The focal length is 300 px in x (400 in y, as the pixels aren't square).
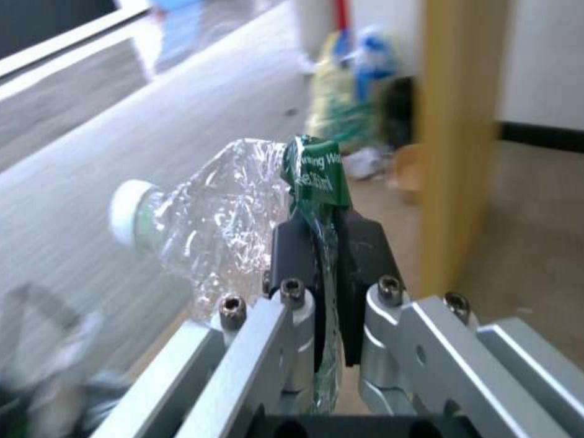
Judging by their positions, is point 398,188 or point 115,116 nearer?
point 398,188

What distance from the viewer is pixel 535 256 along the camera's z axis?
599 mm

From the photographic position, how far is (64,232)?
42.16 inches

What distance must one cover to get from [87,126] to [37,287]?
935mm

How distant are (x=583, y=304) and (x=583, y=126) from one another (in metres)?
0.48

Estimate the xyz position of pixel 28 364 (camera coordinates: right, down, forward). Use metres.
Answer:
(-0.697, 0.288, 0.785)

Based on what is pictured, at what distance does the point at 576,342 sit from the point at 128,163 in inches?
58.02

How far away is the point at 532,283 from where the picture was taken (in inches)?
22.32

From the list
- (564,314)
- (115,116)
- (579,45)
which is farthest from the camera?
(115,116)

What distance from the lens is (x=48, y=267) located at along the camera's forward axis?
0.97 meters

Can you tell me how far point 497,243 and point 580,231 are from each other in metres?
0.16

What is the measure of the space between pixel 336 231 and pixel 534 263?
668mm

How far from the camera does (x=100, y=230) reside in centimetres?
105.2

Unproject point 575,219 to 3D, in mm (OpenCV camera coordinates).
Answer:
(606, 0, 626)

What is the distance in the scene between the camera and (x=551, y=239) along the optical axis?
61.2 centimetres

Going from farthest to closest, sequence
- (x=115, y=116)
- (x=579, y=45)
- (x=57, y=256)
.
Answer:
1. (x=115, y=116)
2. (x=57, y=256)
3. (x=579, y=45)

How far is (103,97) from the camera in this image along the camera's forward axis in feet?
6.09

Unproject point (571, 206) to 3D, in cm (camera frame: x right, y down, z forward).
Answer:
(61.6, -2.0, 64.6)

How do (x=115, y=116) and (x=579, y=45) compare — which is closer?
(x=579, y=45)

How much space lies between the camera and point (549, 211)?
653mm

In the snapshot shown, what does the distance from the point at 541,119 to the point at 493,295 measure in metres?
0.53

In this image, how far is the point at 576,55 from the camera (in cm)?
74.4

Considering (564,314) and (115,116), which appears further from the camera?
(115,116)
